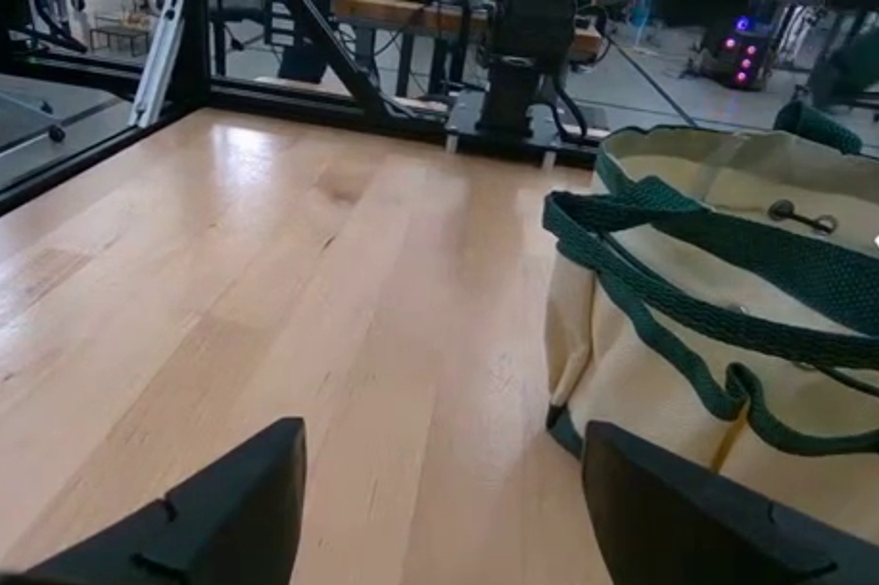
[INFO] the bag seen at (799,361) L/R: right
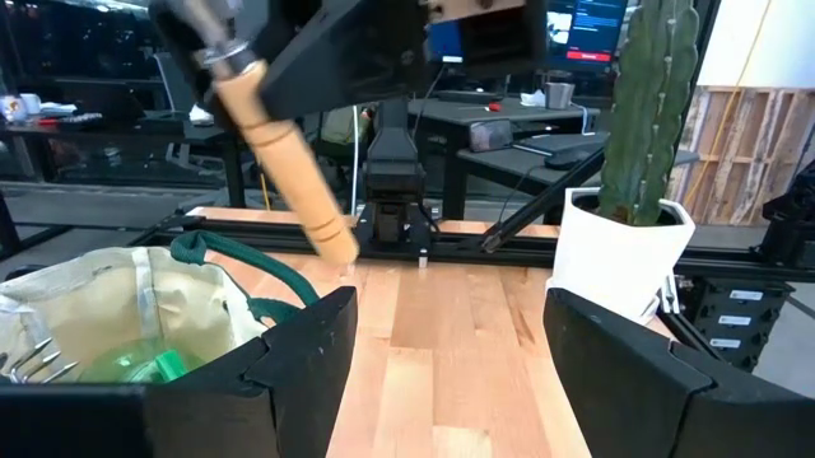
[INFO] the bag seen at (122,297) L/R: left
